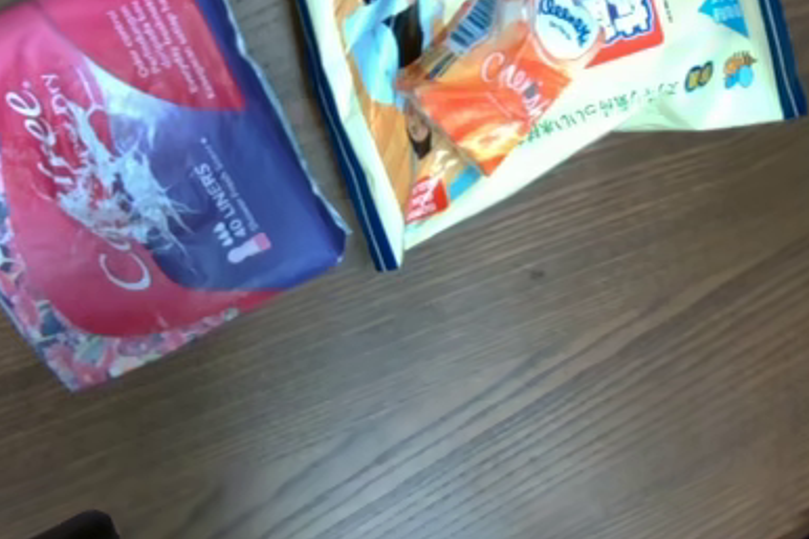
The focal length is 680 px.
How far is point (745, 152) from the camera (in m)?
0.367
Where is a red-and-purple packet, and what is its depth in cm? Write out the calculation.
Pixel: (107, 181)
Edge pixels: (21, 2), (190, 340)
Span in pixels = √((190 − 21)² + (340 − 2)²) = 378 px
Physical span ≈ 12.7 cm
Depth = focal length × physical span ÷ span in pixels = 680 × 12.7 ÷ 378 = 22.8 cm
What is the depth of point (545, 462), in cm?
38.4
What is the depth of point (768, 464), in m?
0.427
